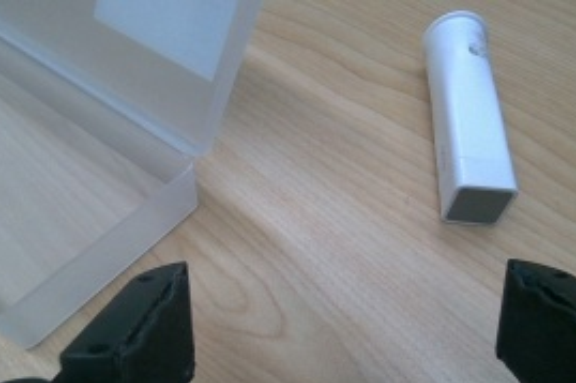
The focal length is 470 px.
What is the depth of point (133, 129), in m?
0.158
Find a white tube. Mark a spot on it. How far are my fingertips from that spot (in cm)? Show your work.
Where the fingertips would meet: at (342, 292), depth: about 11.2 cm
White tube: at (478, 187), depth: about 14.1 cm
Ahead = object depth - fingertip depth = 14.1 - 11.2 = 2.9 cm
Right of the fingertips: about 4.4 cm
Down from the fingertips: about -3.0 cm
Total distance = sqrt(ahead^2 + right^2 + down^2) = sqrt(2.9^2 + 4.4^2 + (-3.0)^2) = 6.1 cm
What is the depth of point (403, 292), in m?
0.143
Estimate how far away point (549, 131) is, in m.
0.185
